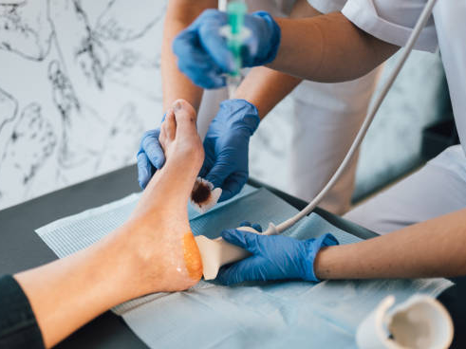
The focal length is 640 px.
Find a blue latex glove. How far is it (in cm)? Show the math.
Location: (272, 257)
Edge pixels: (220, 269), (338, 243)
Span in pixels = √((338 - 220)² + (269 - 243)²) = 121 px
Real span ≈ 15.0 cm
Depth = focal length · real span / span in pixels = 640 · 15.0 / 121 = 79.3 cm
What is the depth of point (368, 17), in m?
0.88
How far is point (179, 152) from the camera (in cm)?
88.7
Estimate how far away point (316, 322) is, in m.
0.72
